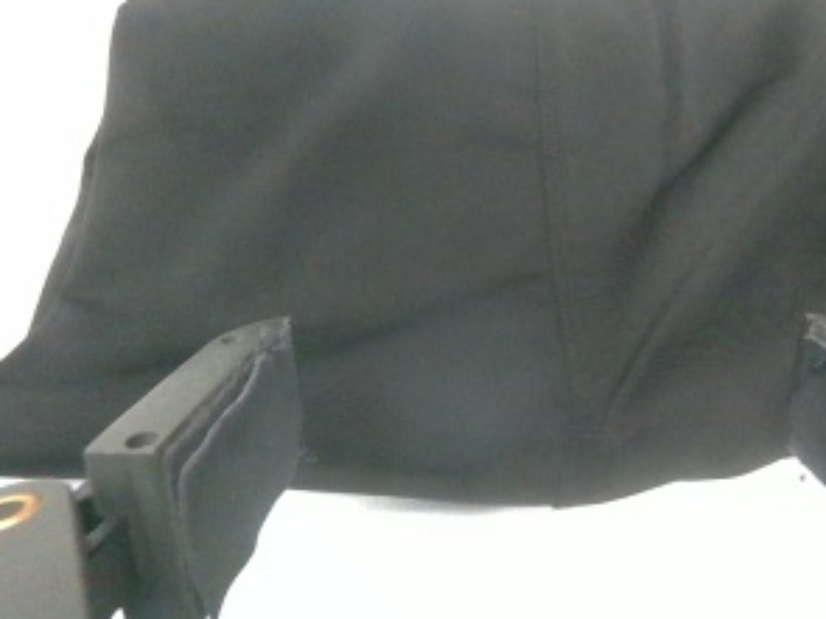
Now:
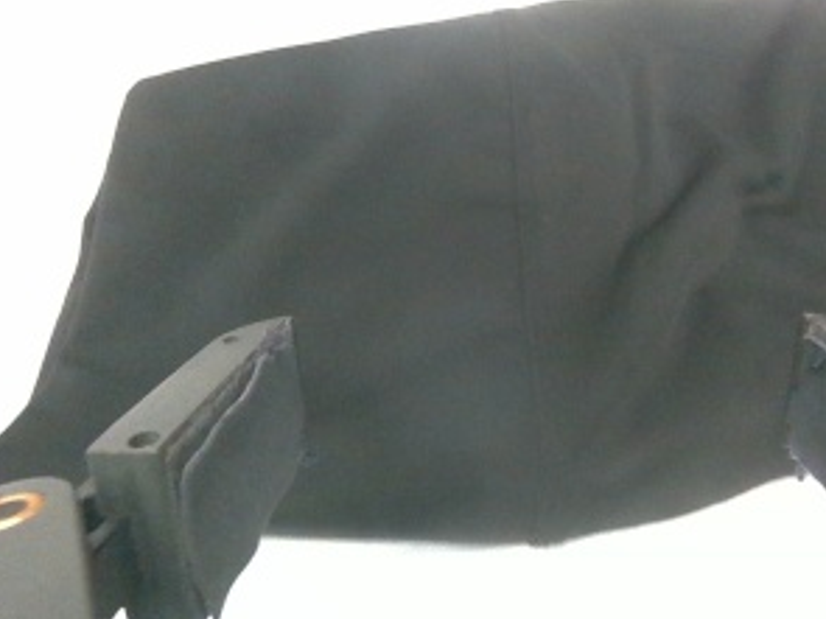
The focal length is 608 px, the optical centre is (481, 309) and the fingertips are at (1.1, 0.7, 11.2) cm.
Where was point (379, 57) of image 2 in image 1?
out of view
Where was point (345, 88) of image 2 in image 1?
[354, 13]
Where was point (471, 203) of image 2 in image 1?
[492, 140]
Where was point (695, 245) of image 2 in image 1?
[730, 190]
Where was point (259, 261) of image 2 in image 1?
[266, 198]
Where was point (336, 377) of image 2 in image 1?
[347, 316]
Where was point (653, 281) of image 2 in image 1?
[686, 227]
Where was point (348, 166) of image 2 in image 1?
[359, 98]
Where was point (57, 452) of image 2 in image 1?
[53, 388]
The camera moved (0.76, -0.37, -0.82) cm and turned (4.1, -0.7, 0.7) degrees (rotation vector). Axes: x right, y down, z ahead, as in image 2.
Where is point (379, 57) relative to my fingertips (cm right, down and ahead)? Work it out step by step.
Match in image 1: out of view, so can't triangulate
Depth by eye ≈ 21.2 cm
Right of the camera = (x − centre x) × depth ÷ focal length = (379 − 481) × 21.2 ÷ 608 = -3.6 cm
Down from the camera = (y − centre y) × depth ÷ focal length = (57 − 309) × 21.2 ÷ 608 = -8.8 cm
Offset = (right, down, depth) − fingertips = (-3.6, -8.8, 21.2) − (1.1, 0.7, 11.2) = (-4.7, -9.5, 10.0) cm
Between the fingers? no
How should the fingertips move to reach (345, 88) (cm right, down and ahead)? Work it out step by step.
Match in image 1: (354, 13)
Lens distortion: small
With the camera's turn undone = (354, 13) rotated by (-4.1, 0.7, -0.7) degrees = (362, 67)
Parallax in y = 67 − 88 = -21 px
Pixels from centre = 67 − 309 = -242 px
Depth = (focal length × move down − pixels from centre × move ahead) ÷ parallax = (608 × (-0.37) − (-242) × (-0.82)) ÷ (-21) = (-224.96 − 198.44) ÷ (-21) = -423.4 ÷ (-21) = 20.2 cm
Right of the camera = (x − centre x) × depth ÷ focal length = (345 − 481) × 20.2 ÷ 608 = -4.5 cm
Down from the camera = (y − centre y) × depth ÷ focal length = (88 − 309) × 20.2 ÷ 608 = -7.3 cm
Offset = (right, down, depth) − fingertips = (-4.5, -7.3, 20.2) − (1.1, 0.7, 11.2) = (-5.6, -8.0, 9.0) cm
Between the fingers? no
